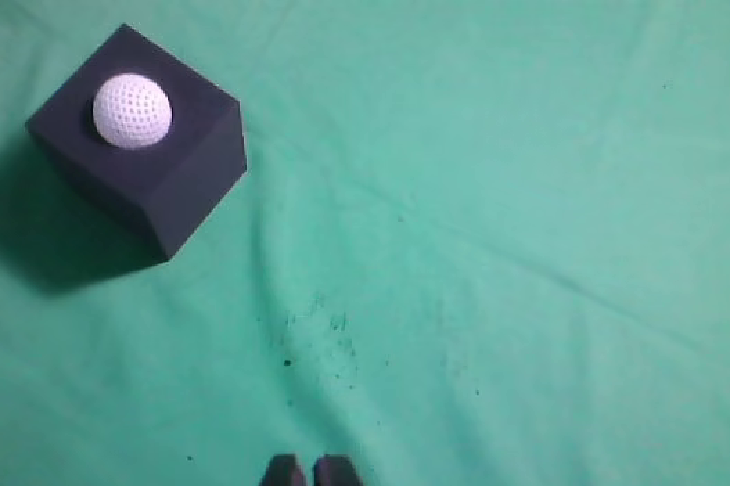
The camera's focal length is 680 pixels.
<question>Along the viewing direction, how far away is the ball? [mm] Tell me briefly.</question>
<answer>Its depth is about 345 millimeters.</answer>
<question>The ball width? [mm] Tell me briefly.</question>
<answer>roughly 39 millimeters</answer>
